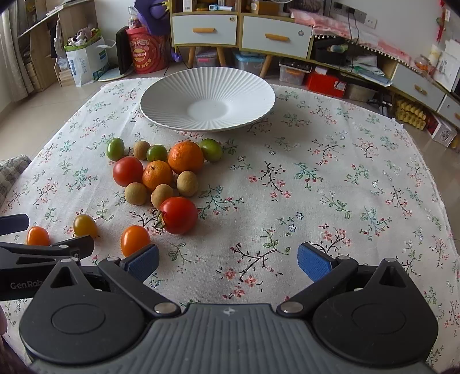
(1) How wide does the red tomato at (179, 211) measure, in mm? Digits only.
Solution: 34
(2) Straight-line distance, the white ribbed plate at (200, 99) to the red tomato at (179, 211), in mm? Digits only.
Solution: 234
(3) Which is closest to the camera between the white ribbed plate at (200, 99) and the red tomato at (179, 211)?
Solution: red tomato
